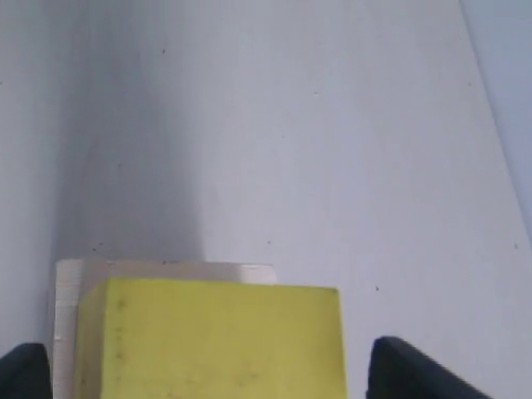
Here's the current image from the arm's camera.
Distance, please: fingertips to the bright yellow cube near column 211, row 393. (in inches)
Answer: I'd put it at 0.1 inches.
